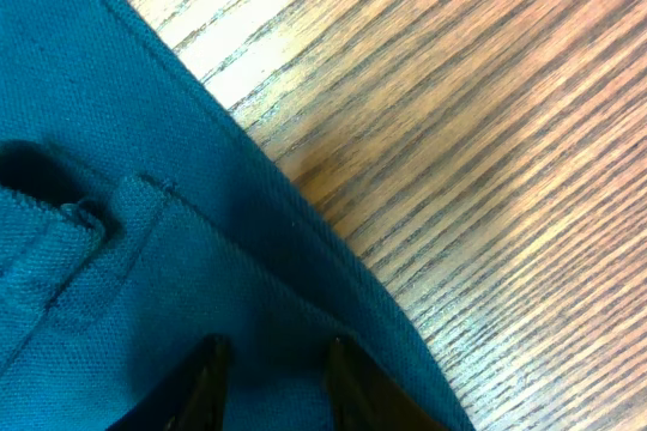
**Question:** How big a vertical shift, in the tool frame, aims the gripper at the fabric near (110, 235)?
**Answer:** 30 mm up

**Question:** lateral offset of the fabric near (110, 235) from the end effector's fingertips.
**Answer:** 38 mm to the left

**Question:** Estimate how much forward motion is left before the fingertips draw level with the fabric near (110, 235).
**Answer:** 7 mm

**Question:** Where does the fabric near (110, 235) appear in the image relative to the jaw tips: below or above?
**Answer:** above

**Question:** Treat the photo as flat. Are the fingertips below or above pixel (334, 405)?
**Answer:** above

